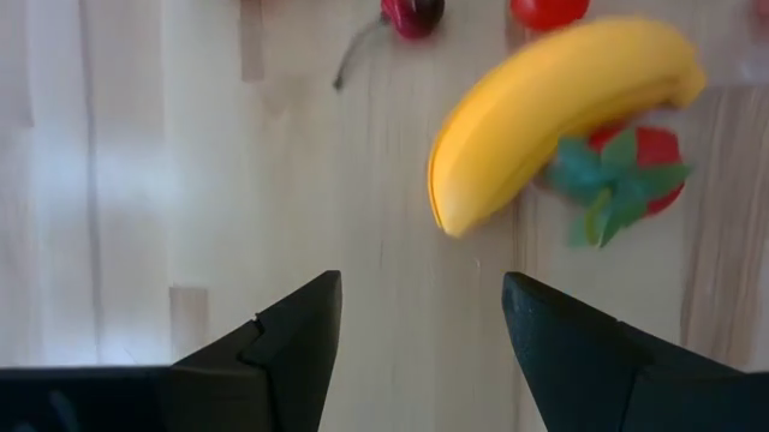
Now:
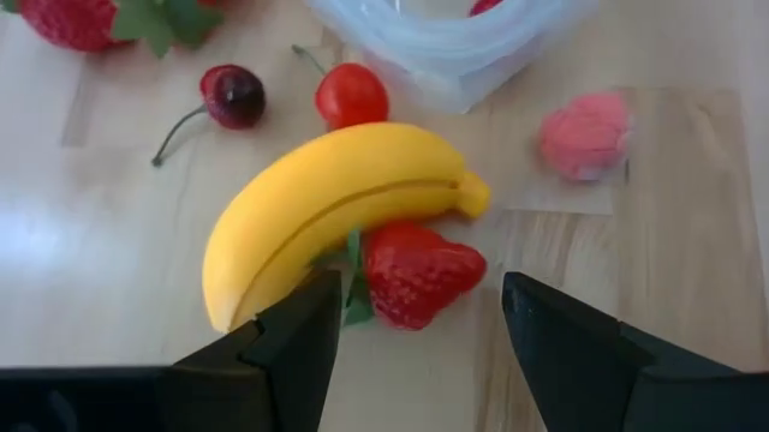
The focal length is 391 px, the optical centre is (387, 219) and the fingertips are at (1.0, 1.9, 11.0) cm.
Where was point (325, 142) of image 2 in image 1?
[542, 53]
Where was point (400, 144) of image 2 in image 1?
[637, 48]
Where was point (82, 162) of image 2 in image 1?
[266, 93]
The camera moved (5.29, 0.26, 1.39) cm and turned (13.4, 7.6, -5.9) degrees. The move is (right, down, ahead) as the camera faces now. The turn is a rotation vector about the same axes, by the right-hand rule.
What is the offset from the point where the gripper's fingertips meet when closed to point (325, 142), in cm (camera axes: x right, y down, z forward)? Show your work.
Same point in image 1: (542, 53)
Lens distortion: small
Corrected for the turn = (542, 53) rotated by (-13.4, -7.6, 5.9) degrees = (487, 170)
Parallax in x = 487 - 325 = 162 px
Pixels from centre = 487 - 387 = 100 px
Depth = (focal length × move right - pixels from centre × move ahead) / parallax = (391 × 5.29 - 100 × 1.39) / 162 = (2068.39 - 139) / 162 = 1929.39 / 162 = 11.9 cm
Right of the camera = (x - centre x) × depth / focal length = (325 - 387) × 11.9 / 391 = -1.9 cm
Down from the camera = (y - centre y) × depth / focal length = (142 - 219) × 11.9 / 391 = -2.3 cm
Offset = (right, down, depth) - fingertips = (-1.9, -2.3, 11.9) - (1.0, 1.9, 11.0) = (-2.9, -4.2, 0.9) cm
Between the fingers? no
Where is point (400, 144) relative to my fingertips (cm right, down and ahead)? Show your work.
Same point in image 1: (637, 48)
Lens distortion: small
Corrected for the turn = (637, 48) rotated by (-13.4, -7.6, 5.9) degrees = (567, 176)
Parallax in x = 567 - 400 = 167 px
Pixels from centre = 567 - 387 = 180 px
Depth = (focal length × move right - pixels from centre × move ahead) / parallax = (391 × 5.29 - 180 × 1.39) / 167 = (2068.39 - 250.2) / 167 = 1818.19 / 167 = 10.9 cm
Right of the camera = (x - centre x) × depth / focal length = (400 - 387) × 10.9 / 391 = 0.4 cm
Down from the camera = (y - centre y) × depth / focal length = (144 - 219) × 10.9 / 391 = -2.1 cm
Offset = (right, down, depth) - fingertips = (0.4, -2.1, 10.9) - (1.0, 1.9, 11.0) = (-0.6, -4.0, -0.1) cm
Between the fingers? no
